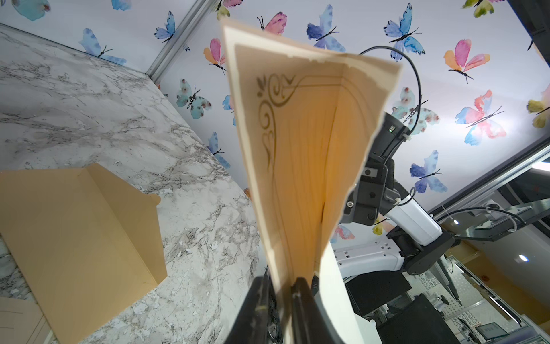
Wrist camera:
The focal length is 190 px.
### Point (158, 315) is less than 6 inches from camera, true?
no

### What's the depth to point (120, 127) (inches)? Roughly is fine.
17 inches

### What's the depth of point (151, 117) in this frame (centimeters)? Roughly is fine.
56 centimeters

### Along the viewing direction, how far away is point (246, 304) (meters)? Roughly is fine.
0.07 meters

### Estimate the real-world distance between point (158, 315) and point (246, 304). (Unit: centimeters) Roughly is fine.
31 centimeters

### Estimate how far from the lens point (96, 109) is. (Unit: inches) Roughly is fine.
16 inches

